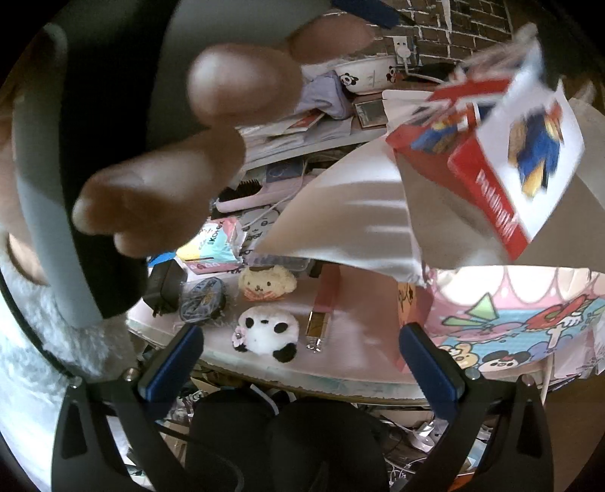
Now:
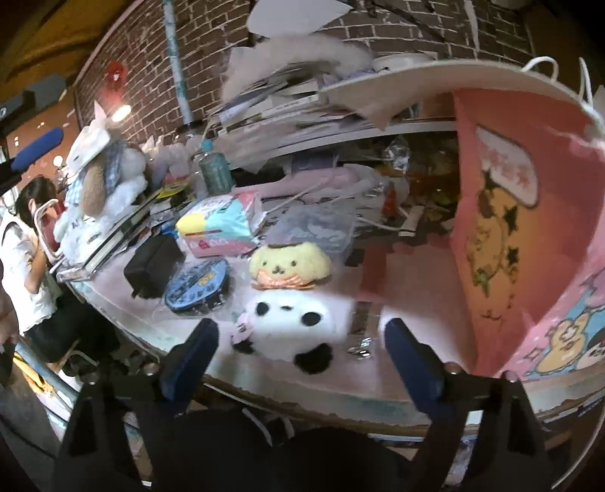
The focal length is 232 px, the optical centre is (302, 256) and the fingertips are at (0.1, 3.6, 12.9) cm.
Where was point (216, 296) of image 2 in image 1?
[217, 311]
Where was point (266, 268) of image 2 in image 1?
[249, 287]
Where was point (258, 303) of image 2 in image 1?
[246, 318]
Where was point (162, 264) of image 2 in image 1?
[172, 286]
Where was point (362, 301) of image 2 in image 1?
[317, 311]
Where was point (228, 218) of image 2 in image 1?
[216, 248]
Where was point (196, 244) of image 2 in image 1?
[195, 266]
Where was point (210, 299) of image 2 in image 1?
[213, 315]
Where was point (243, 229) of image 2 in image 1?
[229, 255]
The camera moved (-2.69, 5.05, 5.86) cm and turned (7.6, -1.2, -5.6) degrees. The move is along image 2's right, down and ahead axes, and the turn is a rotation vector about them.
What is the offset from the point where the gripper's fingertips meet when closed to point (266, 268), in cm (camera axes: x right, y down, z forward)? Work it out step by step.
Match in image 1: (249, 287)
Lens distortion: small
With the camera's turn undone = (249, 287) rotated by (-7.6, 1.2, 5.6) degrees = (248, 314)
Parallax in y = 314 - 268 = 46 px
Pixels from centre = 314 - 256 = 58 px
Depth = (focal length * move down - pixels from centre * move ahead) / parallax = (232 * 5.05 - 58 * 5.86) / 46 = (1171.6 - 339.88) / 46 = 831.72 / 46 = 18.1 cm
Right of the camera = (x - centre x) * depth / focal length = (266 - 302) * 18.1 / 232 = -2.8 cm
Down from the camera = (y - centre y) * depth / focal length = (268 - 256) * 18.1 / 232 = 0.9 cm
From the fingertips = (right, down, depth) - fingertips = (-2.8, 0.9, 18.1) - (0.1, 3.6, 12.9) = (-2.9, -2.7, 5.2) cm
If I closed now, would that point be between the fingertips? no
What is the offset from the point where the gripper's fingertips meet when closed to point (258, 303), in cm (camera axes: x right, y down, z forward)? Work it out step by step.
Match in image 1: (246, 318)
Lens distortion: small
With the camera's turn undone = (246, 318) rotated by (-7.6, 1.2, 5.6) degrees = (241, 346)
Parallax in y = 346 - 303 = 43 px
Pixels from centre = 346 - 256 = 90 px
Depth = (focal length * move down - pixels from centre * move ahead) / parallax = (232 * 5.05 - 90 * 5.86) / 43 = (1171.6 - 527.4) / 43 = 644.2 / 43 = 15.0 cm
Right of the camera = (x - centre x) * depth / focal length = (258 - 302) * 15.0 / 232 = -2.8 cm
Down from the camera = (y - centre y) * depth / focal length = (303 - 256) * 15.0 / 232 = 3.0 cm
From the fingertips = (right, down, depth) - fingertips = (-2.8, 3.0, 15.0) - (0.1, 3.6, 12.9) = (-2.9, -0.6, 2.1) cm
If I closed now, would that point be between the fingertips? no
